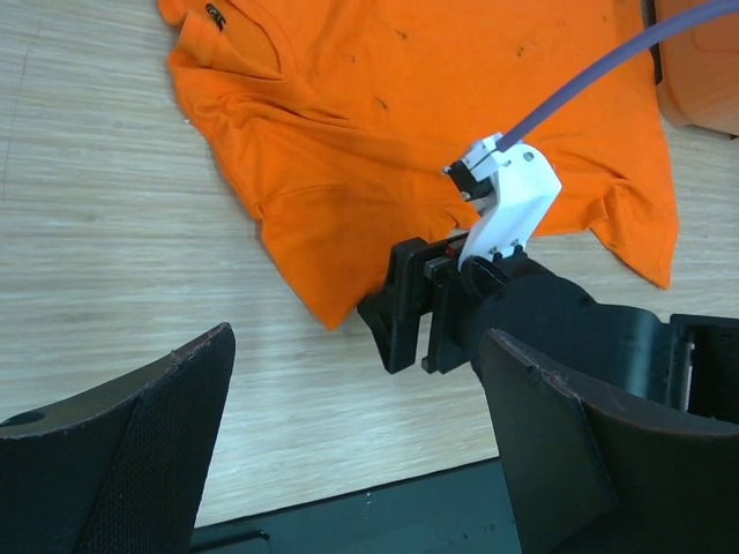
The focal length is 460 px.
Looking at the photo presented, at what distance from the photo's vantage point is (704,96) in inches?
22.42

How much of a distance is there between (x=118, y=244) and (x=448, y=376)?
292mm

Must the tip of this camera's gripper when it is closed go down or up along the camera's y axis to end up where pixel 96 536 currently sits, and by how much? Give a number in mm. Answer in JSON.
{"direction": "down", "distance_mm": 24}

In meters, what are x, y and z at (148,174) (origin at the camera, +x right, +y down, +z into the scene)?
(-0.161, -0.076, 0.326)

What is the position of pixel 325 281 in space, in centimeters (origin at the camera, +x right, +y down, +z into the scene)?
(-3.7, 0.1, 37.1)

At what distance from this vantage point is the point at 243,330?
0.344 meters

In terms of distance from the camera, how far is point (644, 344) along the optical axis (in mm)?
159

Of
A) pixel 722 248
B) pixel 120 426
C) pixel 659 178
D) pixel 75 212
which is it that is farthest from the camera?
pixel 722 248

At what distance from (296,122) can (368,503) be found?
1.044 feet

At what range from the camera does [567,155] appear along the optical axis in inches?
20.15

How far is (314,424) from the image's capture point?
0.361 metres

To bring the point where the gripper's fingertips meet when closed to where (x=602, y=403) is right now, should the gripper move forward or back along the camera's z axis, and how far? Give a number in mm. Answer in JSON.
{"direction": "back", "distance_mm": 67}

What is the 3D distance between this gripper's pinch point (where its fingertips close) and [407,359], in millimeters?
180

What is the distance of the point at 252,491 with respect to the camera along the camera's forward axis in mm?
336

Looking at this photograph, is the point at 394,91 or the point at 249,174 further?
the point at 394,91

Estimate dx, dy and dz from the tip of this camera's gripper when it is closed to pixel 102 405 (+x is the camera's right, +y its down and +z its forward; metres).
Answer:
(-0.045, 0.004, -0.069)

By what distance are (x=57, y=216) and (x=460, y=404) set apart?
0.354 m

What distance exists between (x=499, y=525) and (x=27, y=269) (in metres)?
0.439

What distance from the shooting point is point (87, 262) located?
0.305 m

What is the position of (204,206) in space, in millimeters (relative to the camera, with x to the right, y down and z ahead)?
(-125, -55, 341)

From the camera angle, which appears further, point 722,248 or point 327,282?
point 722,248

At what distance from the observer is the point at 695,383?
199mm

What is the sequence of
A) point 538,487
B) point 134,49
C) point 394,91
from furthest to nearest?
point 394,91 > point 134,49 > point 538,487

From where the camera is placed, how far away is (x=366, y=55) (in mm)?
411

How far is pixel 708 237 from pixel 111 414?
749 millimetres

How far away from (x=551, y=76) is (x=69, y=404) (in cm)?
56.5

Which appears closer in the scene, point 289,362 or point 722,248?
point 289,362
